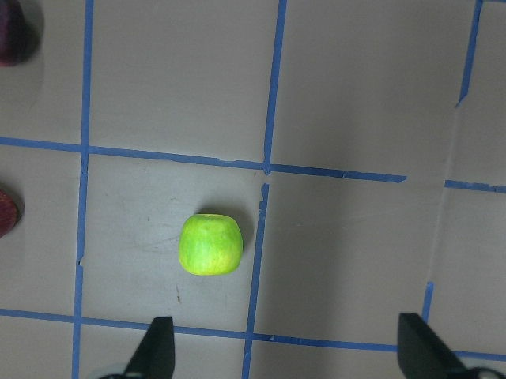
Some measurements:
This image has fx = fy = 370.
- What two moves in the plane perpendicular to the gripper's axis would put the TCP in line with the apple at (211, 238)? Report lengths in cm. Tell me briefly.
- Shift 6.6cm left and 3.0cm down.
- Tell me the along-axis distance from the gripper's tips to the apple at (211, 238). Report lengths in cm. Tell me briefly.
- 26.9cm ahead.
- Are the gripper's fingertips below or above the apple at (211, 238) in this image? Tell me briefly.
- The gripper's fingertips appear below the apple at (211, 238) in the image.
